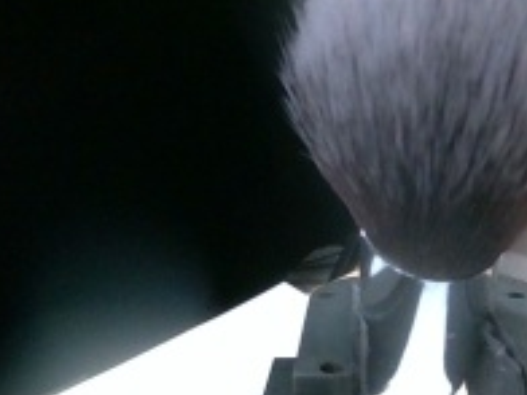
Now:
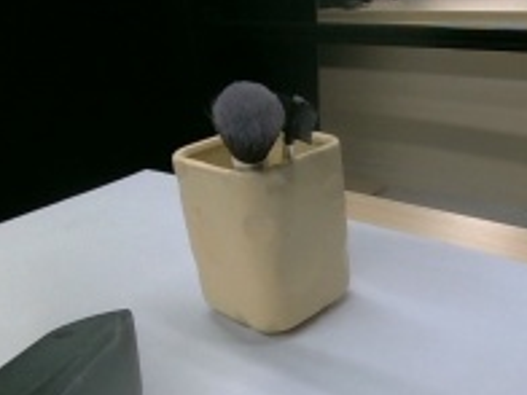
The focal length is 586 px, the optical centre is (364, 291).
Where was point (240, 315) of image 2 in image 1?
out of view
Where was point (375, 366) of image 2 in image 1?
out of view
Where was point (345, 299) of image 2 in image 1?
out of view
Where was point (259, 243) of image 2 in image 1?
out of view
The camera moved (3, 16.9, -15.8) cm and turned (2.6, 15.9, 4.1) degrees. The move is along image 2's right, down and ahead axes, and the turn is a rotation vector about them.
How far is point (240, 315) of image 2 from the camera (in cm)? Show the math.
Match in image 1: out of view, so can't triangulate
Estimated depth ≈ 36.5 cm
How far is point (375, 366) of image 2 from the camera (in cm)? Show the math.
Match in image 1: out of view, so can't triangulate
Estimated depth ≈ 33.5 cm
